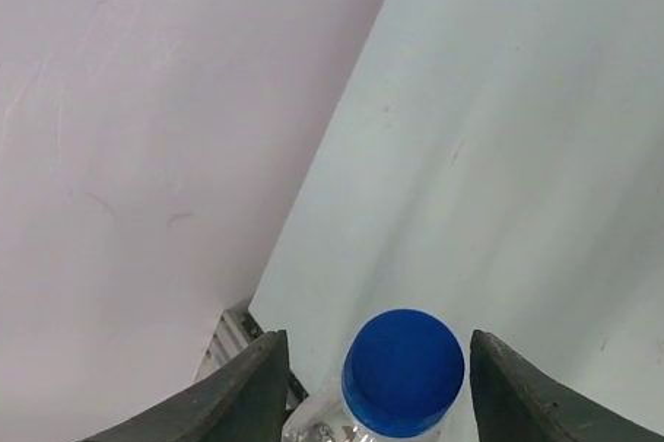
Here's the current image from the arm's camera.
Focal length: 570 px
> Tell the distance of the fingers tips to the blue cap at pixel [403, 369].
1.1 cm
